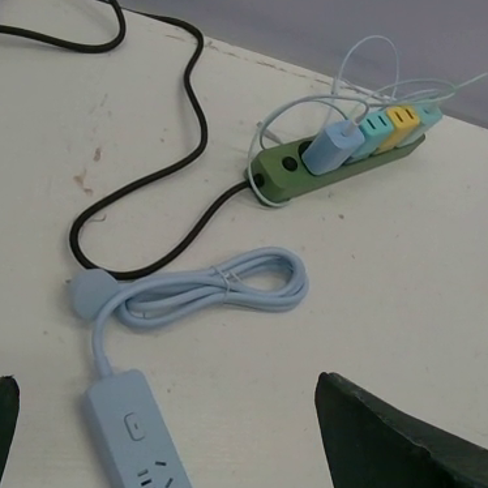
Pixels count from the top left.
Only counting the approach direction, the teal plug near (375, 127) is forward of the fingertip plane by 362 millimetres.
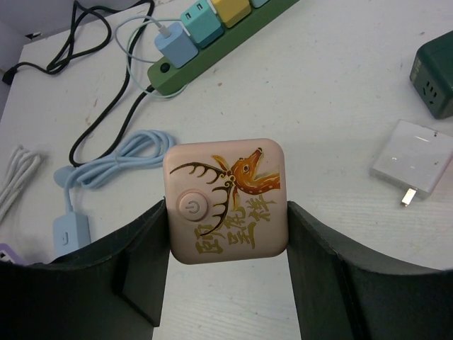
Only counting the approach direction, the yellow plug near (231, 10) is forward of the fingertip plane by 306 millimetres.
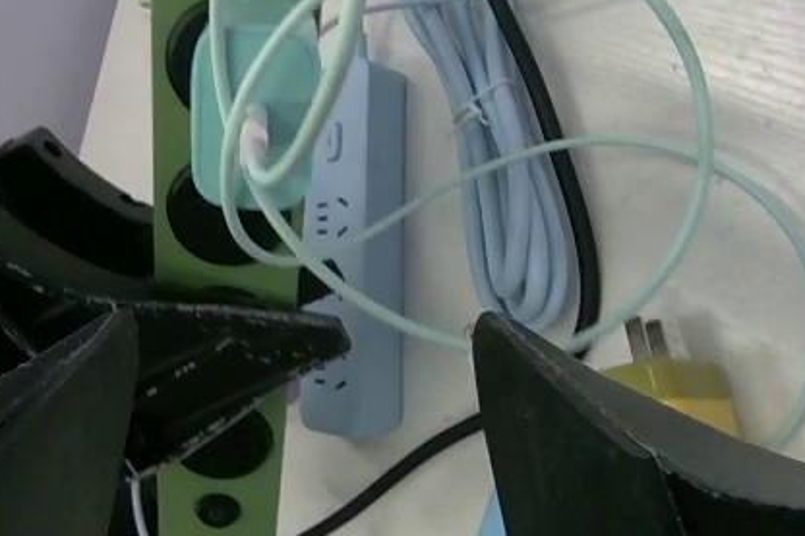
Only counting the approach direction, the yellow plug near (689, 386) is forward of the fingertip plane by 27 millimetres.
